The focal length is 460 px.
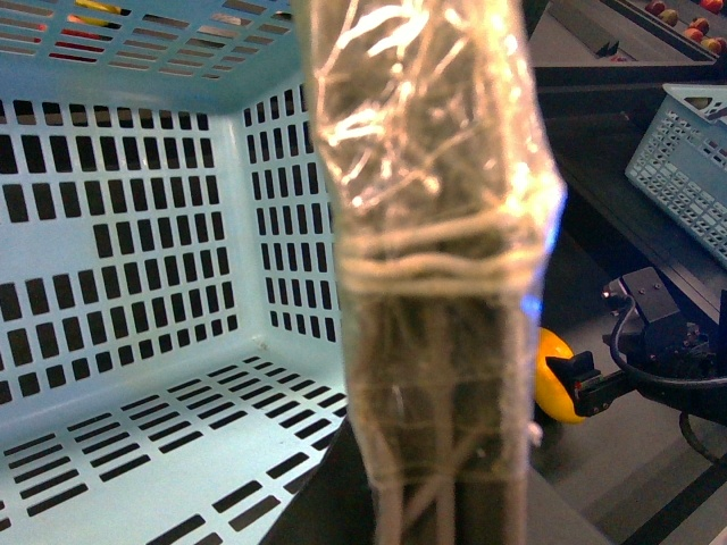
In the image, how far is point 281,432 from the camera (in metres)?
0.272

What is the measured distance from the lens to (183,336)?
0.344 metres

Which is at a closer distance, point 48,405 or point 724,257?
point 48,405

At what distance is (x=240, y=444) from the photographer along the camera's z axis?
0.262m

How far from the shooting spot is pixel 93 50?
231mm

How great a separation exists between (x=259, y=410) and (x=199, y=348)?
9.3 centimetres

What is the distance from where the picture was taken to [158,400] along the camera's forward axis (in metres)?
0.303

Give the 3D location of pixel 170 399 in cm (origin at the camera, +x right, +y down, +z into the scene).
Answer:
(-13.0, 8.2, 30.5)

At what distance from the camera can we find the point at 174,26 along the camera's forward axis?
0.710ft

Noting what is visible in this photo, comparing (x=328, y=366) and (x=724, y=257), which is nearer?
(x=328, y=366)

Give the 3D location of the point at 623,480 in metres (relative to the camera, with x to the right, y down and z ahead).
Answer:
(0.302, 0.236, 0.522)

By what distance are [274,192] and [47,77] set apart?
0.468 feet

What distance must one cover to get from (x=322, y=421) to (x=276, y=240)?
0.135 meters

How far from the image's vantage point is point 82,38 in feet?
0.702

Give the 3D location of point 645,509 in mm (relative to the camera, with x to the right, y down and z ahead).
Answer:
(318, 260, 506)

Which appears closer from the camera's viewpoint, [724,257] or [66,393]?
[66,393]

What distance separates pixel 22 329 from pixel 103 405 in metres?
0.070

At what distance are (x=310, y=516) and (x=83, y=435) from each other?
26.9cm

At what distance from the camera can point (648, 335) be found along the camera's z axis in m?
0.344

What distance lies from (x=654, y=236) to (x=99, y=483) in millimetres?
970

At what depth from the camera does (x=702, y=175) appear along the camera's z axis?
859 millimetres
